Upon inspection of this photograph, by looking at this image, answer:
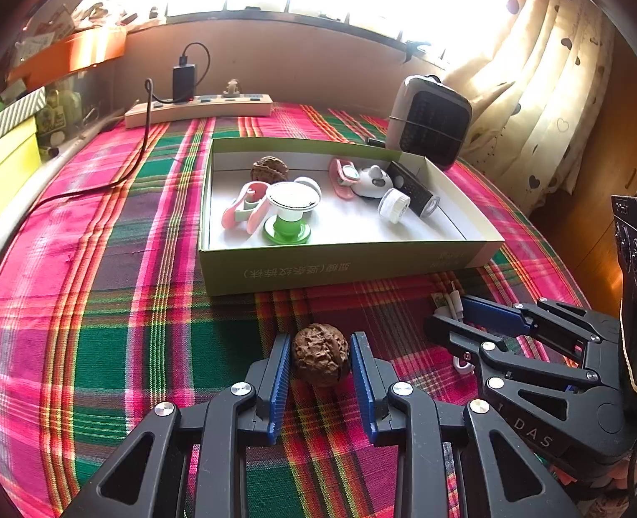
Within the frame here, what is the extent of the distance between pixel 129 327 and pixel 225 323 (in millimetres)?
57

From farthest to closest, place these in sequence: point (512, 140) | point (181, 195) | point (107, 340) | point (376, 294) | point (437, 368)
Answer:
point (512, 140), point (181, 195), point (376, 294), point (437, 368), point (107, 340)

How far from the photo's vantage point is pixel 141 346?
0.105 metres

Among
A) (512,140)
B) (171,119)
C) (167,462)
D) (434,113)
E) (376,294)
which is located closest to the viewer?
(167,462)

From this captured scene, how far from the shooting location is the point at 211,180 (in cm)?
20.4

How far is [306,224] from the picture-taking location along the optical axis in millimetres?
186

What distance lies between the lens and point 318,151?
0.239 meters

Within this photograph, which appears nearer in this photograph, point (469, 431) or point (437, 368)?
point (469, 431)

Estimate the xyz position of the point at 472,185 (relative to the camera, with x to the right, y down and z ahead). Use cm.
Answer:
(26.4, -13.1, 37.5)

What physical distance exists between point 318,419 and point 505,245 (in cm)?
29.5

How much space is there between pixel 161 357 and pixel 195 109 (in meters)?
0.382

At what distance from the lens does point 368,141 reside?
0.364 m

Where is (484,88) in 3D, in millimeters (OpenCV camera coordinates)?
(411, -434, 438)

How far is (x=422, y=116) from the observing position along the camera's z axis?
0.944 ft

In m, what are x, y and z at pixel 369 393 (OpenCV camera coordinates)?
(0.017, 0.044, 0.075)

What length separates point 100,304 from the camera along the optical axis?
0.366 feet

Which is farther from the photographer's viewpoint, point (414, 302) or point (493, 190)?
point (493, 190)

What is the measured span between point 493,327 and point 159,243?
0.761 feet

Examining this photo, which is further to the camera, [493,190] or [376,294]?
[493,190]

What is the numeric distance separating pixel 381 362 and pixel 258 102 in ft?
1.359

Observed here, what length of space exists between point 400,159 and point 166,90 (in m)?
0.530

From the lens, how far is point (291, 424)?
0.099m

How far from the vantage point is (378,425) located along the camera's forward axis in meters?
0.064
